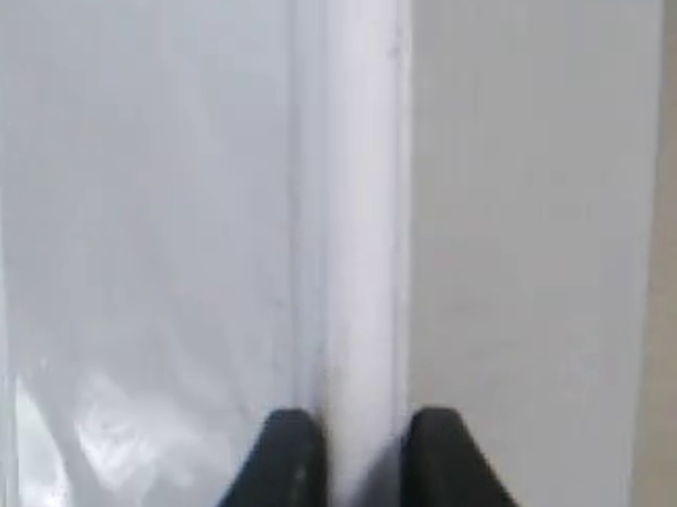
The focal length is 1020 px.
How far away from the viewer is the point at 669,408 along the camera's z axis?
0.29 m

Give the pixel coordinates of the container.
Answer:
(327, 129)

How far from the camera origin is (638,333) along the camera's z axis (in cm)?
29.3

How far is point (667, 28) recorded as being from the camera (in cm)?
31.1

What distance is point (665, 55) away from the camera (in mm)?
310
